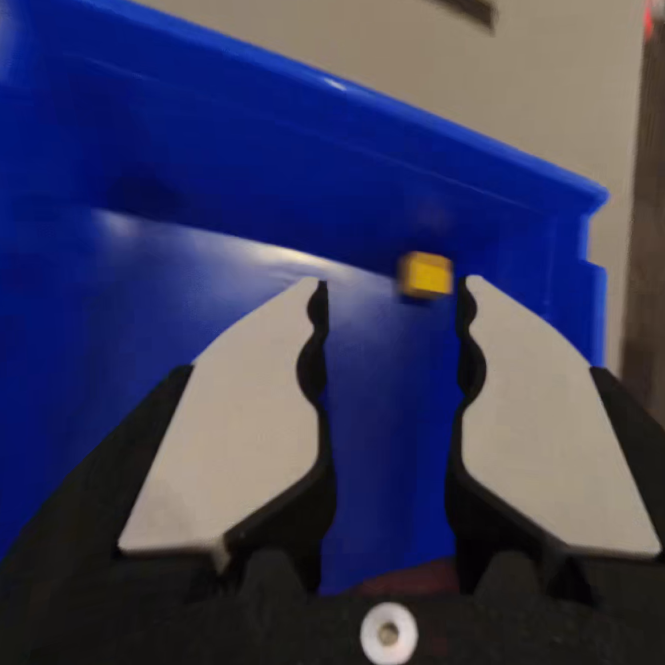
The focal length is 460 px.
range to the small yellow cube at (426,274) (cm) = 24.0
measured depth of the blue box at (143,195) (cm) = 23.1
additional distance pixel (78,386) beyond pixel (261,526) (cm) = 15.0
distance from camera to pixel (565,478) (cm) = 6.7
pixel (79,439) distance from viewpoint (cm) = 21.7
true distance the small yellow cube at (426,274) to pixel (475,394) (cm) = 16.0
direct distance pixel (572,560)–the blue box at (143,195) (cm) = 23.1
